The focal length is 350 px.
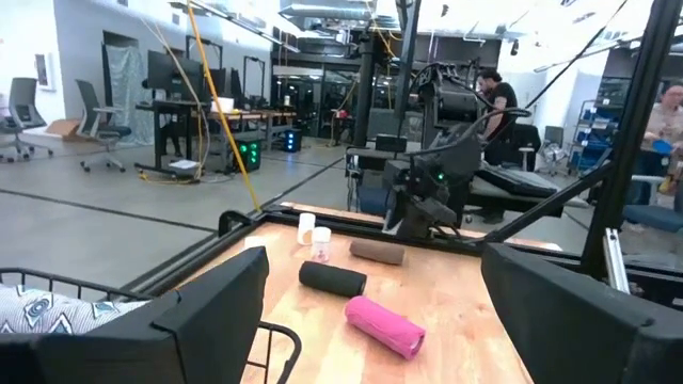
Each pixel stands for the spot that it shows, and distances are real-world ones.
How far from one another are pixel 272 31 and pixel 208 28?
0.975m

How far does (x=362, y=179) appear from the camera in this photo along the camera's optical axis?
1.281 m

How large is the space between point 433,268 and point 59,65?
5.583 metres

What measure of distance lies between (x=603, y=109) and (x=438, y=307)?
218.53 inches

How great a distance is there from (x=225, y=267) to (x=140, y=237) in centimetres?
300.4

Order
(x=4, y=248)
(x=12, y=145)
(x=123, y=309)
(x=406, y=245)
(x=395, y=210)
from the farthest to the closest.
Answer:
(x=12, y=145) > (x=4, y=248) > (x=406, y=245) > (x=395, y=210) > (x=123, y=309)

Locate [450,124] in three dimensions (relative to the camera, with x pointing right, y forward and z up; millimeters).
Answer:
(180, 584, 121)

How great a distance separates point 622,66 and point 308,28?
4488mm

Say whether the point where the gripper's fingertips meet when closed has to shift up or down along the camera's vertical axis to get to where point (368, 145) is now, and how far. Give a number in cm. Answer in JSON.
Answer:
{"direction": "up", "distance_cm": 20.2}

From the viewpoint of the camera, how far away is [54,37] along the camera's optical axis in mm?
4295

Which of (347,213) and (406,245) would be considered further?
(347,213)

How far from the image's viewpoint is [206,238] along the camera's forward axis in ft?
8.960

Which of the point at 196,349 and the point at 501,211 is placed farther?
the point at 501,211

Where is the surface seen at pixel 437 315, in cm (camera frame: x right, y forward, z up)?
(13.9, 51.7, -18.0)

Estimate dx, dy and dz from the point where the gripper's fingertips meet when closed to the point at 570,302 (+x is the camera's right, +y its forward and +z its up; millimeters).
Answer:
(37, -39, -3)

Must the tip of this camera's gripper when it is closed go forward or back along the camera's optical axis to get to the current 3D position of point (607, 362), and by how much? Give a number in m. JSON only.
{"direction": "back", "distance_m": 0.047}

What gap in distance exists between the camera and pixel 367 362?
0.406m

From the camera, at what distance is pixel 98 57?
4650mm

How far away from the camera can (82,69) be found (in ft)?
14.908

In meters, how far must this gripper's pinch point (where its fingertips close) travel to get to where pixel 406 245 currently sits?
0.680

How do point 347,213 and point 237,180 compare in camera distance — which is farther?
point 237,180

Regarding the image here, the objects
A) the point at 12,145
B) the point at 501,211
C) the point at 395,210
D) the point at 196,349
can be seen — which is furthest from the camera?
the point at 12,145

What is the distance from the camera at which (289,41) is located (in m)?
5.610

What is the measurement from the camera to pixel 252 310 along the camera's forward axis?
9.2 cm

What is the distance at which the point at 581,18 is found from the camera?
4.430 metres

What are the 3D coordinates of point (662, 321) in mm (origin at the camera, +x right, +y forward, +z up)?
(55, 59, -22)

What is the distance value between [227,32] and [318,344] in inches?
230.61
